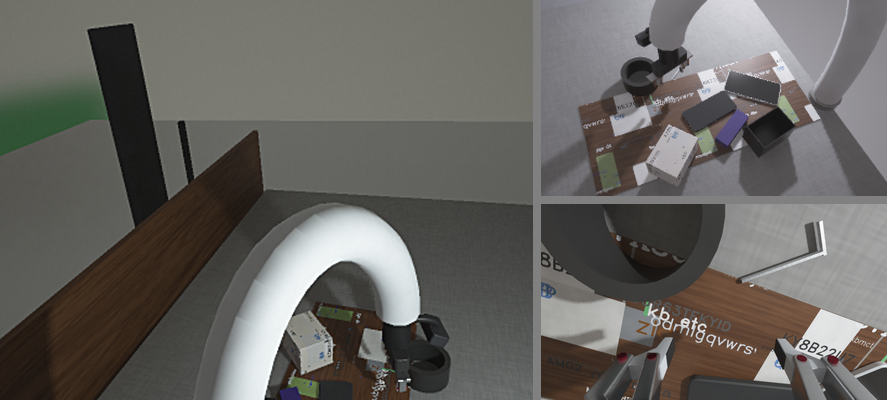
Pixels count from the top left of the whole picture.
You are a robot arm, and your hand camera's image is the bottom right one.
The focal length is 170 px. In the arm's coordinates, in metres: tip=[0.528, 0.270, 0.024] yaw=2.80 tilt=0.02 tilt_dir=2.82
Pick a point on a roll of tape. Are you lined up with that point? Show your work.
Roll of tape: pixel (610, 265)
Going straight down, the gripper lands at: (721, 308)
Offset right in the image ≈ -0.072 m
Offset up in the image ≈ 0.044 m
Image right, in the arm's axes = (cos(yaw), sin(yaw)) = (cos(2.80), sin(2.80)) = (-0.942, 0.335)
Image up, in the arm's axes = (-sin(yaw), cos(yaw)) = (-0.335, -0.942)
Move = offset right × image right + offset up × image up = -0.072 × (-0.942, 0.335) + 0.044 × (-0.335, -0.942) = (0.053, -0.066) m
Target = tip + move = (0.528, 0.270) + (0.053, -0.066) = (0.581, 0.204) m
Length of the move = √(0.053² + (-0.066)²) = 0.085 m
Lined up (within 0.02 m)? 0.085 ≥ 0.02, so no
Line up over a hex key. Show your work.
Hex key: pixel (796, 260)
Going straight down, the gripper lands at: (721, 308)
Offset right in the image ≈ 0.059 m
Offset up in the image ≈ 0.043 m
Image right, in the arm's axes = (cos(yaw), sin(yaw)) = (cos(2.80), sin(2.80)) = (-0.942, 0.335)
Image up, in the arm's axes = (-sin(yaw), cos(yaw)) = (-0.335, -0.942)
Move = offset right × image right + offset up × image up = 0.059 × (-0.942, 0.335) + 0.043 × (-0.335, -0.942) = (-0.070, -0.021) m
Target = tip + move = (0.528, 0.270) + (-0.070, -0.021) = (0.458, 0.249) m
Length of the move = √((-0.070)² + (-0.021)²) = 0.073 m
Lined up already (within 0.02 m)? 0.073 ≥ 0.02, so no
